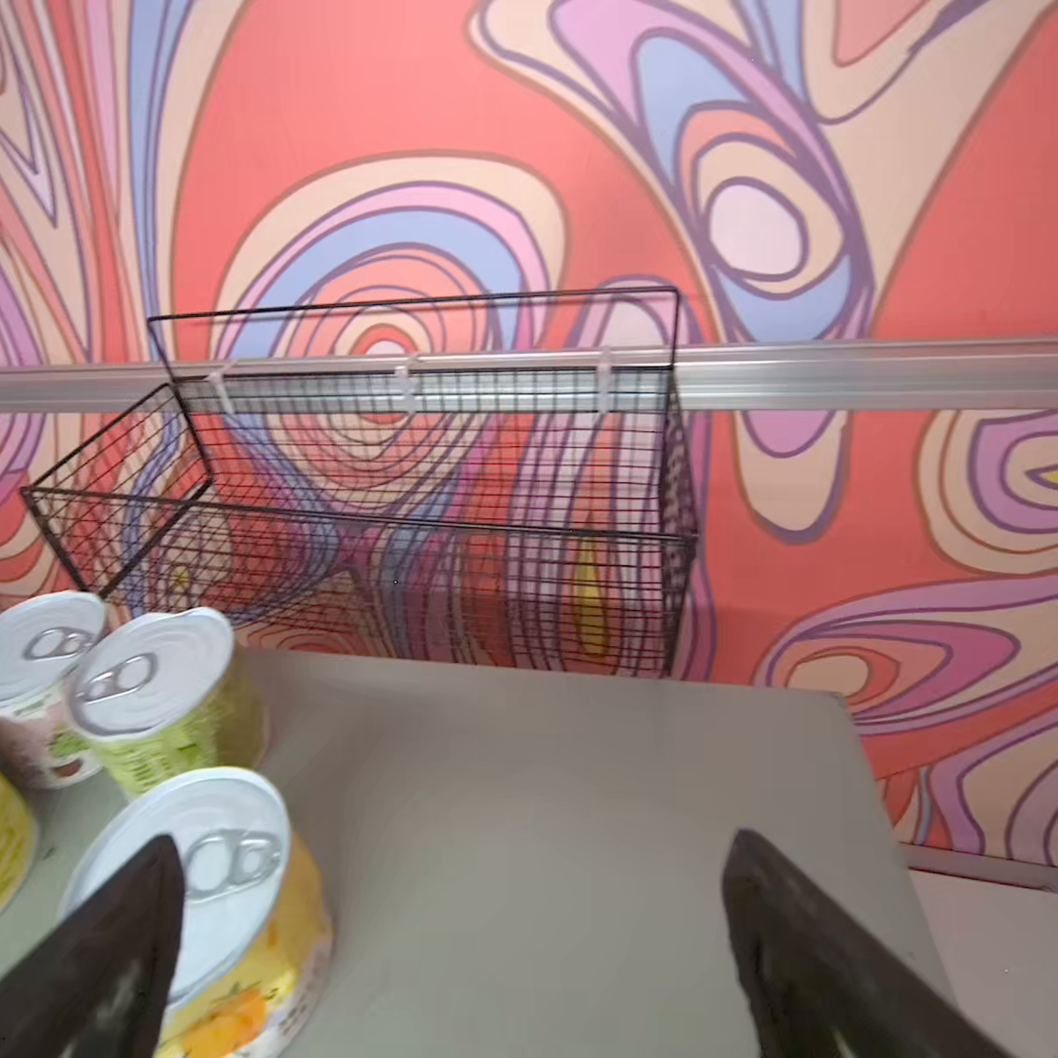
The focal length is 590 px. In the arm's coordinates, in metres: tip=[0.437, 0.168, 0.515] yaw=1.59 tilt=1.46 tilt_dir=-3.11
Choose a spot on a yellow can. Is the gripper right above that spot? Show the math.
Yellow can: pixel (219, 898)
Spot straight below the gripper: below the picture
Offset right in the picture ≈ -0.082 m
Offset up in the picture ≈ 0.048 m
Picture right, in the arm's axes = (cos(yaw), sin(yaw)) = (cos(1.59), sin(1.59)) = (-0.019, 1.000)
Picture up, in the arm's axes = (-sin(yaw), cos(yaw)) = (-1.000, -0.019)
Move = offset right · picture right + offset up · picture up = -0.082 · (-0.019, 1.000) + 0.048 · (-1.000, -0.019) = (-0.046, -0.083) m
Goal = tip + move = (0.437, 0.168) + (-0.046, -0.083) = (0.391, 0.085) m
Length of the move = √((-0.046)² + (-0.083)²) = 0.095 m
Lined up (within 0.02 m)? 0.095 ≥ 0.02, so no
